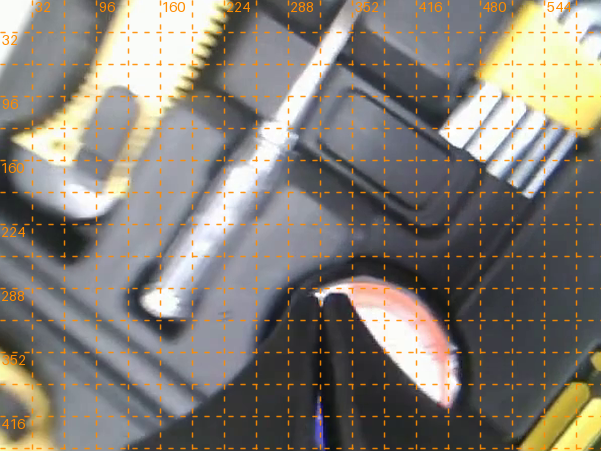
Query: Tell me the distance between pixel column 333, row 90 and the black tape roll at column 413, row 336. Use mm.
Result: 75 millimetres.
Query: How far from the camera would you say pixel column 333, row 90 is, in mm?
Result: 146 millimetres.
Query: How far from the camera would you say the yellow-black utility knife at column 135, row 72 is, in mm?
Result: 154 millimetres.
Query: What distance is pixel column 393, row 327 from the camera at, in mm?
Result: 142 millimetres.
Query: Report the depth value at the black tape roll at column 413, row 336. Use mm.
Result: 142 millimetres.
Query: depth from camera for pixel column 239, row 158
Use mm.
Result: 151 millimetres.
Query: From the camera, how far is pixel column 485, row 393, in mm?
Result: 149 millimetres.
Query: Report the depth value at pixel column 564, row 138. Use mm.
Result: 138 millimetres.
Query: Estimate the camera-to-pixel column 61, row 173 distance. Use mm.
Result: 164 millimetres.
